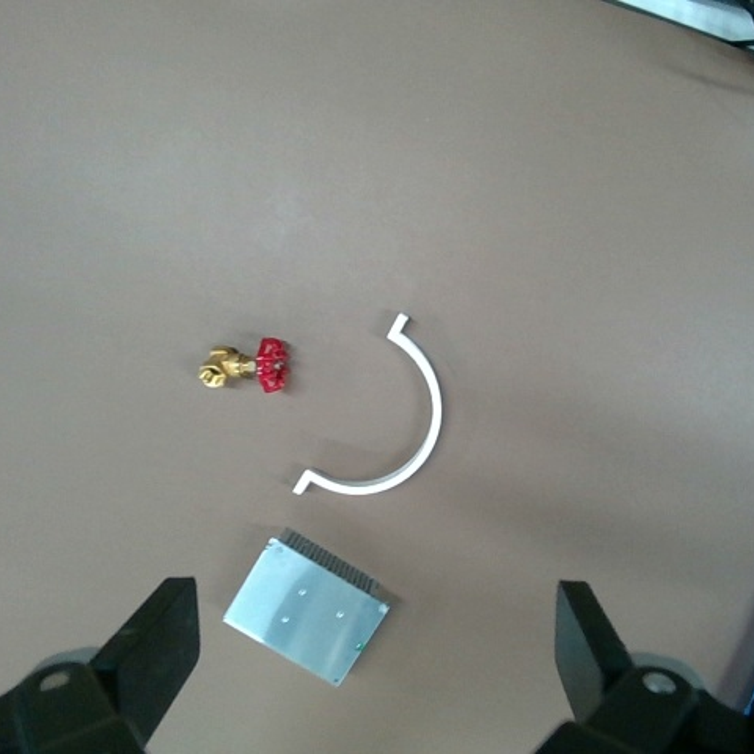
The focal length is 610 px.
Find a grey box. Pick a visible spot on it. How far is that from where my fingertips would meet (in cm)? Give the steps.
Where the fingertips would meet: at (376, 613), depth ≈ 16.4 cm
Grey box: at (307, 611), depth ≈ 57.9 cm
Ahead = object depth − fingertip depth = 57.9 − 16.4 = 41.5 cm
Right of the fingertips ≈ -9.3 cm
Down from the fingertips ≈ 15.6 cm
Straight-line distance = √(ahead² + right² + down²) = √(41.5² + (-9.3)² + 15.6²) = 45.3 cm
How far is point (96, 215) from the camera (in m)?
0.57
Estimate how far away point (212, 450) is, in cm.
59.9
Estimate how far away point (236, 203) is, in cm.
57.1
